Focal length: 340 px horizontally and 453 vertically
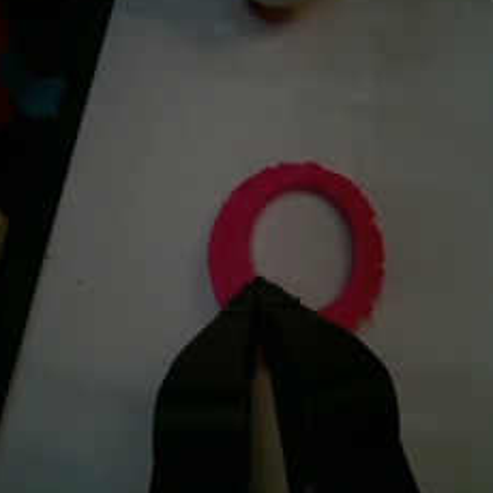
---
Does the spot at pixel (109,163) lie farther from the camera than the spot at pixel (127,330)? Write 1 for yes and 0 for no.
1
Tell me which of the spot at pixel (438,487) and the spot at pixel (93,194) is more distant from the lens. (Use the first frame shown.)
The spot at pixel (93,194)
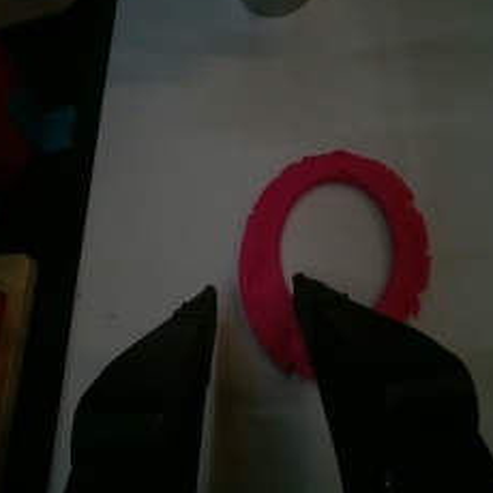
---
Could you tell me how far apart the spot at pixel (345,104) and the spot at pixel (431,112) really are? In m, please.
0.037 metres
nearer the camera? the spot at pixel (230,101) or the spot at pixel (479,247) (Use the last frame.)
The spot at pixel (479,247)
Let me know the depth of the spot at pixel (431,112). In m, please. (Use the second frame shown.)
0.148 metres
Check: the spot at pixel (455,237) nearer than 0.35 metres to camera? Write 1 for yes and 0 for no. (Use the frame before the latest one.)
1
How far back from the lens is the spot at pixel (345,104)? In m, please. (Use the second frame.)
0.155 metres
